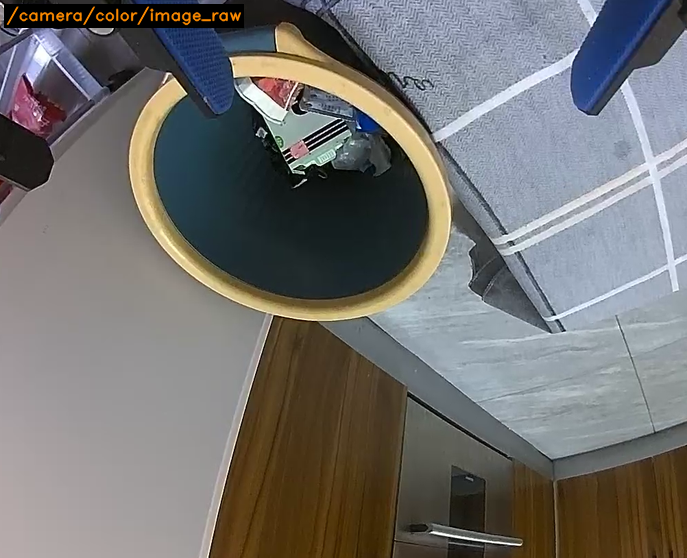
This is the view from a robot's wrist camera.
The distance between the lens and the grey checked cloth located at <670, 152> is 23.3 centimeters.
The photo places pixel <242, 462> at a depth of 50.6 centimeters.
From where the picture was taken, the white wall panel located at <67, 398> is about 28.0 centimeters away.
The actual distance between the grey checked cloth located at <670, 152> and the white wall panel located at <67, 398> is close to 50.8 centimeters.
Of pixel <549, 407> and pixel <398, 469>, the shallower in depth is pixel <398, 469>.
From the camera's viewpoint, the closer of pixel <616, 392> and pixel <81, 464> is pixel <81, 464>.
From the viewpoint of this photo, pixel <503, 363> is 91.5 centimeters away.
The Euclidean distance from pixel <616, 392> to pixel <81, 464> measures 121.5 centimeters.
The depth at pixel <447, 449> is 89.4 centimeters.
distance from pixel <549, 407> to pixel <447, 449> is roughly 40.6 centimeters
